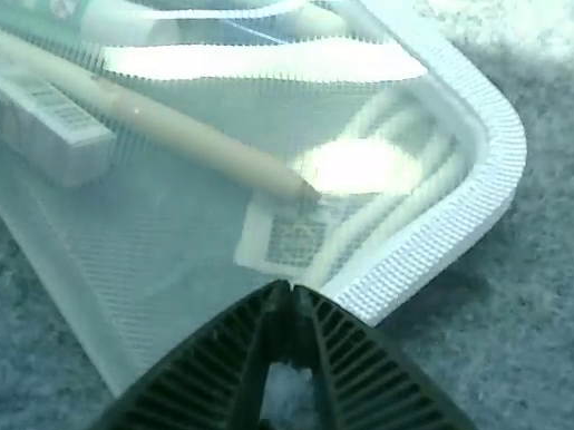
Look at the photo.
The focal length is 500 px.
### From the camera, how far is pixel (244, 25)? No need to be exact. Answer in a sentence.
The z-distance from the camera to pixel (244, 25) is 158 mm.

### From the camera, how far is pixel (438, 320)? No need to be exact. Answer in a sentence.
The z-distance from the camera to pixel (438, 320) is 141 mm.

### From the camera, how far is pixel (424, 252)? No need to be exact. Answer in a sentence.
The z-distance from the camera to pixel (424, 252) is 126 mm.

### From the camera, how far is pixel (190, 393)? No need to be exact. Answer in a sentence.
The z-distance from the camera to pixel (190, 393) is 91 mm.

